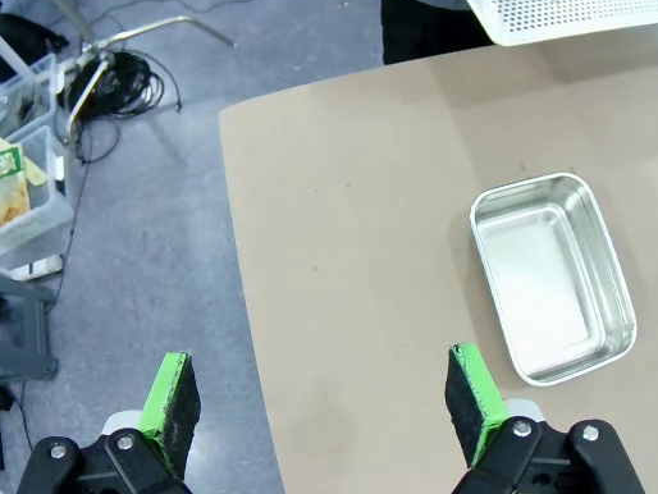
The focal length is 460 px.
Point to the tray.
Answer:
(604, 4)

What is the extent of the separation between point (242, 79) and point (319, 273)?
4.505ft

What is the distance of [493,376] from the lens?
0.417 m

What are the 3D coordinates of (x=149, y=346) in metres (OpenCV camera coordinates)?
(-0.580, 0.321, 1.403)

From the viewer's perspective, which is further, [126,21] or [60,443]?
[126,21]

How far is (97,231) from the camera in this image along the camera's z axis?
155.0cm

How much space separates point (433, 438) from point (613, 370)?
0.197 m

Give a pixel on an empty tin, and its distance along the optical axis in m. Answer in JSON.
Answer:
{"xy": [553, 277], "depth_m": 0.432}

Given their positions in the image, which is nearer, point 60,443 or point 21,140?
point 60,443

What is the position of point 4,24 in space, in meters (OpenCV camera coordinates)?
(-1.528, -1.028, 1.621)

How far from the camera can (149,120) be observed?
164.9cm

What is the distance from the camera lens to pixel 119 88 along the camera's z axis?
1.704m

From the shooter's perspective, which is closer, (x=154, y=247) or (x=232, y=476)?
(x=232, y=476)

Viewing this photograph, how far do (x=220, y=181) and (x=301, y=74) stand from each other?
48.7 cm

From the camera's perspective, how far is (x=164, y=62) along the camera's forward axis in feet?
5.665

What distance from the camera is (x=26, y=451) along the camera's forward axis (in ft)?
4.536

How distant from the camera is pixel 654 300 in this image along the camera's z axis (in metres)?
0.409

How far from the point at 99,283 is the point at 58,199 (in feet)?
1.162

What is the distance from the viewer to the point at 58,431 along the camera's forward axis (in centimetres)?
136.9
